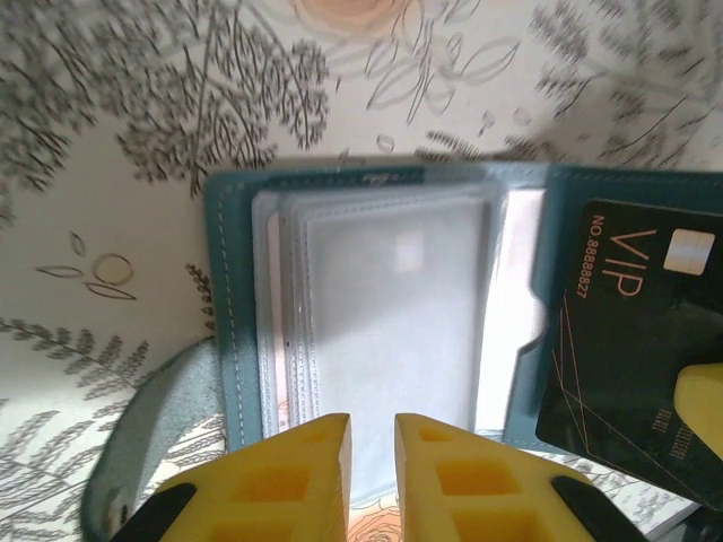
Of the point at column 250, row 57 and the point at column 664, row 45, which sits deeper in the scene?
The point at column 664, row 45
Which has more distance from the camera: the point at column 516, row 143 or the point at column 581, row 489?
The point at column 516, row 143
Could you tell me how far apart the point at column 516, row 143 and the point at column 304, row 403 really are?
Roughly 10.0cm
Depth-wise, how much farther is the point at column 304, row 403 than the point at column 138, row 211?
Roughly 2.4cm
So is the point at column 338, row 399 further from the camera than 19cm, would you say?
No
